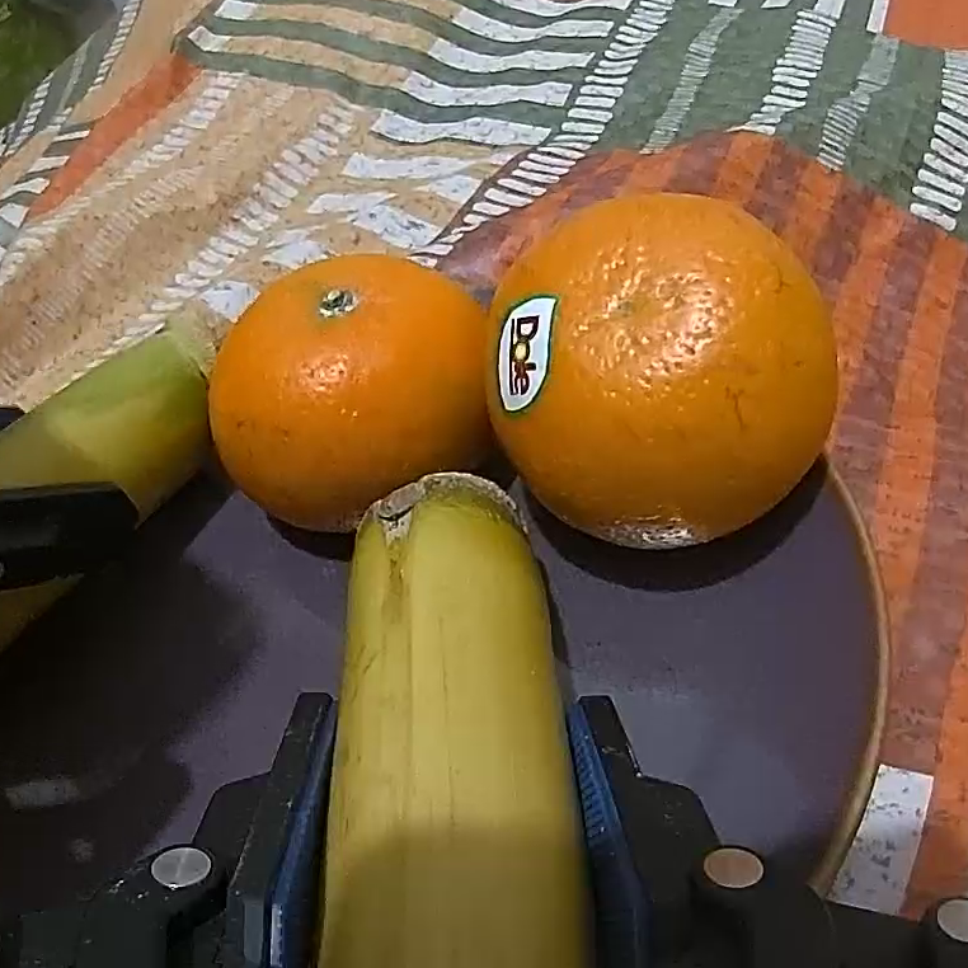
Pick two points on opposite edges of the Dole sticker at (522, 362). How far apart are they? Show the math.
Physical size: about 2.0 cm
Opposite edges: (517, 410), (529, 298)
Size in pixels = sqrt((529 - 517)^2 + (410 - 298)^2) = 113 px
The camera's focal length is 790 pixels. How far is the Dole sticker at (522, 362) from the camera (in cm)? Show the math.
Distance = focal length * physical size / size in pixels = 790 * 2.0 / 113 = 14.0 cm
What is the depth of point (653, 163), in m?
0.213
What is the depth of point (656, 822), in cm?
8.6
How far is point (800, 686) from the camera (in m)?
0.121
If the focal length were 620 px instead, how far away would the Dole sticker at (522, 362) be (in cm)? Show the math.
Distance = focal length * physical size / size in pixels = 620 * 2.0 / 113 = 11.0 cm
